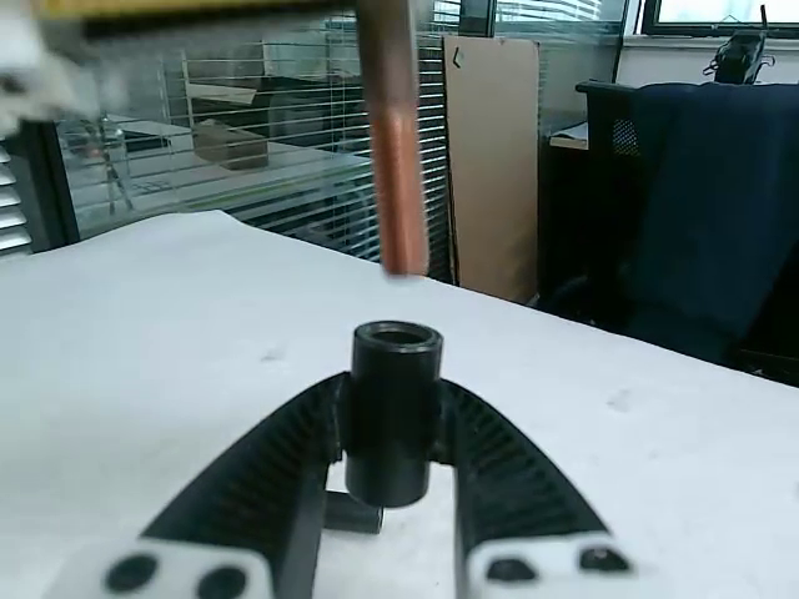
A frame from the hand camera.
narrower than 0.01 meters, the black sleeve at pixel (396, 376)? no
